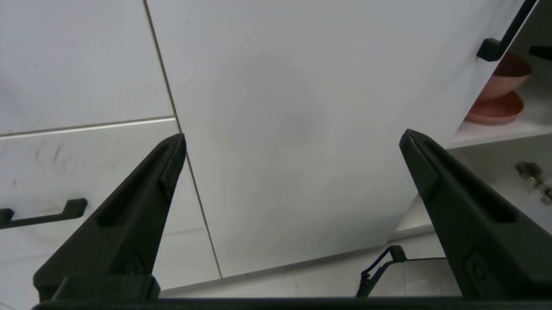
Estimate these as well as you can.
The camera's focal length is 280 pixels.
What distance separates the spot at pixel (210,175) from the camera? Reply in plain English.

About 34.0 cm.

What distance separates the spot at pixel (27,187) from the camera? Reply in plain English.

About 29.3 cm.

What distance separates the spot at pixel (527,122) from the camera? Reply in plain English.

About 51.3 cm.

What distance separates the spot at pixel (319,77) from the camera? Reply in plain English.

About 27.6 cm.

What distance separates the spot at pixel (197,89) from the camera? Reply in plain English.

About 25.5 cm.

What distance separates the spot at pixel (536,259) from the camera? Reply in plain English.

About 6.8 cm.

